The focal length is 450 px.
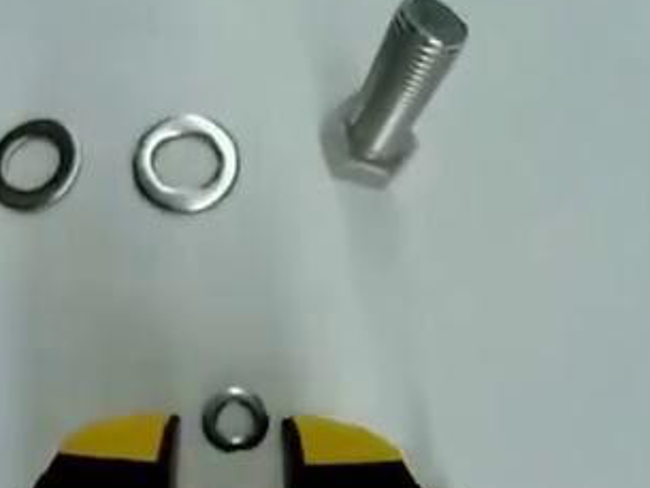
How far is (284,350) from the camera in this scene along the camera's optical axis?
132 mm

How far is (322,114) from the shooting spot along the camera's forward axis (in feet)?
0.521

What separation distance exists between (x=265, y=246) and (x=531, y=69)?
0.159m

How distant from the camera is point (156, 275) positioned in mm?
129

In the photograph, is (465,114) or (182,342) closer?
(182,342)

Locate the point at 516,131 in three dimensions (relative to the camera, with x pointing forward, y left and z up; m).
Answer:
(0.179, -0.084, 0.046)

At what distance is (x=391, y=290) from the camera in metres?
0.145

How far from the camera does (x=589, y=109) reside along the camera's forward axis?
198 mm

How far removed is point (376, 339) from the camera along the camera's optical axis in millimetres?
139

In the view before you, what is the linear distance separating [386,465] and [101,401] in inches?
3.26

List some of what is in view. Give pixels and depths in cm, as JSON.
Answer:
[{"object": "large silver bolt", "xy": [395, 92], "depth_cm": 11.6}, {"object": "small washer", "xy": [237, 416], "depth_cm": 12.3}]

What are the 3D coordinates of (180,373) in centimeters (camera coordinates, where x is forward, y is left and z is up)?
(12.3, 4.0, -3.8)

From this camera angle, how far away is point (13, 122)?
132 mm

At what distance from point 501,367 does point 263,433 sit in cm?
8.3

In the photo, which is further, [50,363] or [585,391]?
[585,391]

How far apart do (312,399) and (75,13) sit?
0.576 feet

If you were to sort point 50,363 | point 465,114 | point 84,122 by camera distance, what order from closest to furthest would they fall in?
point 50,363 < point 84,122 < point 465,114

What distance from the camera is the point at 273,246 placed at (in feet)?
0.460
